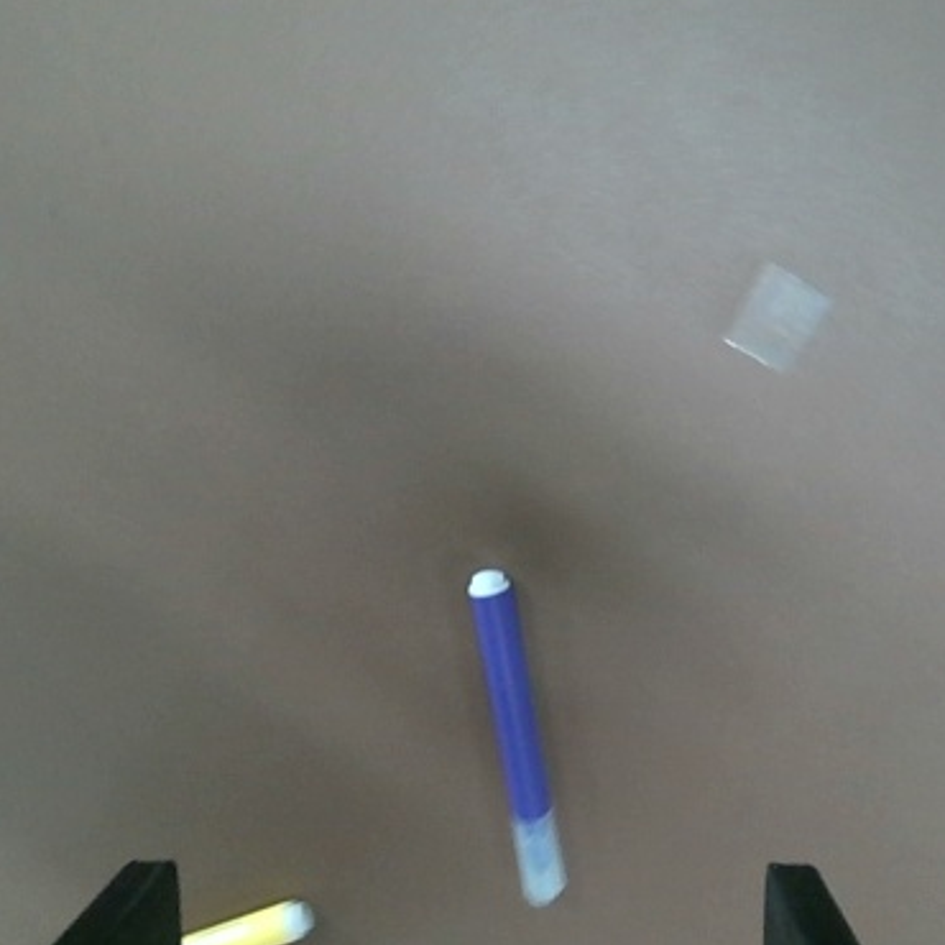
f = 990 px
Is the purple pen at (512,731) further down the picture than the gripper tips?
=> no
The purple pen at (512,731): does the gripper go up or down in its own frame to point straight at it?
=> down
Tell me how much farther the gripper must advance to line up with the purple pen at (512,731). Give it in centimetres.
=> 19.8 centimetres
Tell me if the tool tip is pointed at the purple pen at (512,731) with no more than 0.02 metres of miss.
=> no
